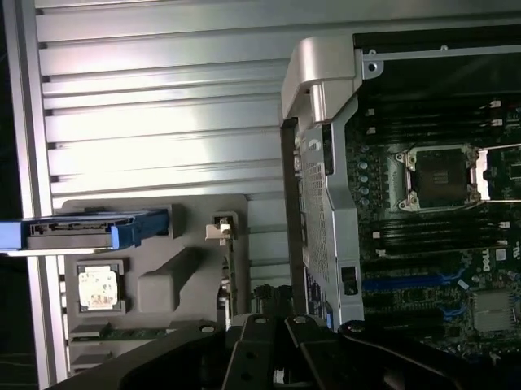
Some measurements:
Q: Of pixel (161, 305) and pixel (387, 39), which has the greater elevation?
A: pixel (387, 39)
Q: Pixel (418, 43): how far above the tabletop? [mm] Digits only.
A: 159
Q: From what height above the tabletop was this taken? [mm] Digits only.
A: 378
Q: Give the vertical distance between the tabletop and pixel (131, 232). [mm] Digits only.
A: 145
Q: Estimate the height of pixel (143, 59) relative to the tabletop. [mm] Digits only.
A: 0
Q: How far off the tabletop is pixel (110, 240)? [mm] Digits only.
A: 149
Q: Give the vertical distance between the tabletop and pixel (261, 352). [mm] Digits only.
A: 292
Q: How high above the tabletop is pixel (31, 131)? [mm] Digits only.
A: 0
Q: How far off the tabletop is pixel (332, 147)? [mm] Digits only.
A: 143
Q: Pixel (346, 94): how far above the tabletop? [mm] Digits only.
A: 158
